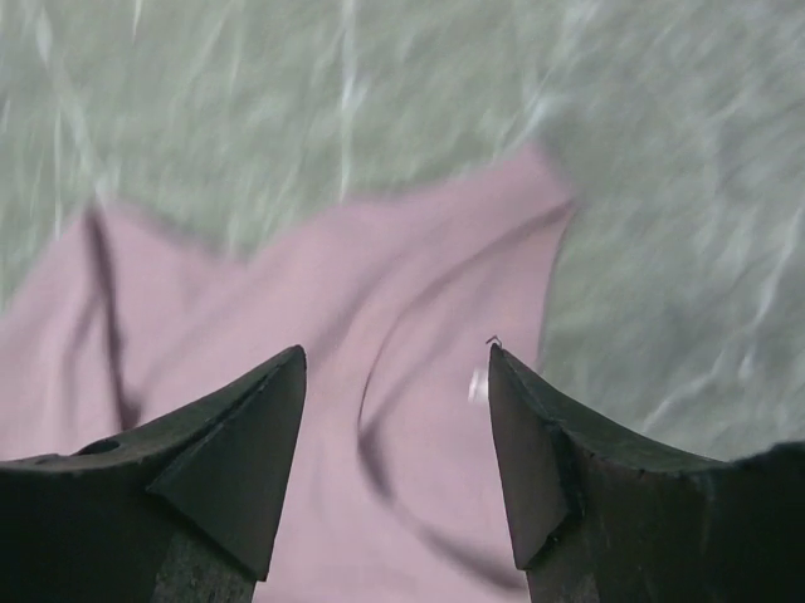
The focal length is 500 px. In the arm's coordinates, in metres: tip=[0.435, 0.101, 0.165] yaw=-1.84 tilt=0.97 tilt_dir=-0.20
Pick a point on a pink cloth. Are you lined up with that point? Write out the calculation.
Pink cloth: pixel (130, 323)
Where the gripper would land, going straight down: (432, 352)
Gap right in the image ≈ -0.197 m
Gap up in the image ≈ 0.017 m
Image right, in the arm's axes = (cos(yaw), sin(yaw)) = (cos(-1.84), sin(-1.84)) = (-0.266, -0.964)
Image up, in the arm's axes = (-sin(yaw), cos(yaw)) = (0.964, -0.266)
Move = gap right × image right + gap up × image up = -0.197 × (-0.266, -0.964) + 0.017 × (0.964, -0.266) = (0.069, 0.185) m
Target = tip + move = (0.435, 0.101) + (0.069, 0.185) = (0.504, 0.286) m
Distance to move = √(0.069² + 0.185²) = 0.197 m
Lined up (within 0.02 m)? 0.197 ≥ 0.02, so no
